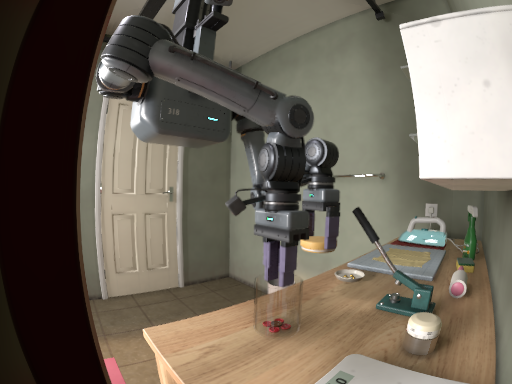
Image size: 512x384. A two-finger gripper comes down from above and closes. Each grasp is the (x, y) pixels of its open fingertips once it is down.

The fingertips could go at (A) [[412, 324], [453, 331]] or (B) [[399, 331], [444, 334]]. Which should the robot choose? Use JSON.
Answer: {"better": "B", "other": "slips"}

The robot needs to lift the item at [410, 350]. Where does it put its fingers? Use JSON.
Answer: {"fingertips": [[400, 329], [444, 337]]}

